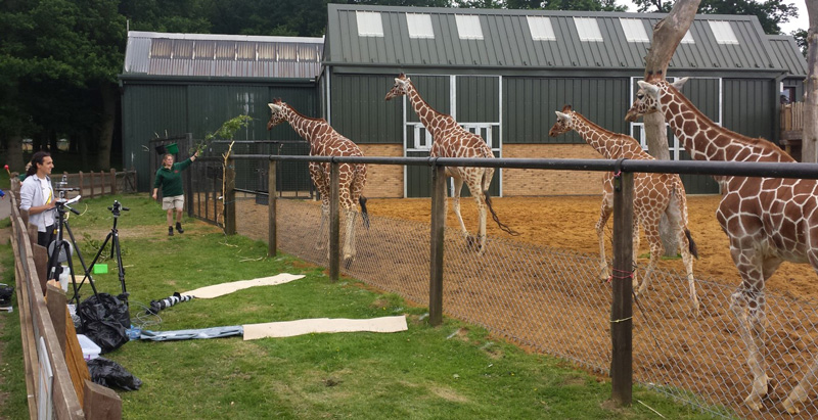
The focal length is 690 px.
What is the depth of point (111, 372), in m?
4.914
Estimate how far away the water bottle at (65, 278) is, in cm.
741.8
